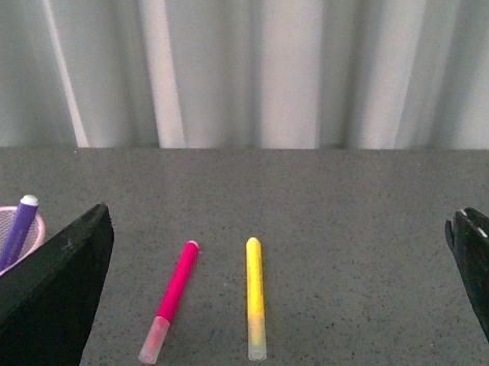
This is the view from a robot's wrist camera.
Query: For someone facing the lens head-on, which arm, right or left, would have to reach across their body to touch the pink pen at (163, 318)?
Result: left
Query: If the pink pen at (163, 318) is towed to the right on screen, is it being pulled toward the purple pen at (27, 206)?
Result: no
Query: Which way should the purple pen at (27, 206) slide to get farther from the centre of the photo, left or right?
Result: left
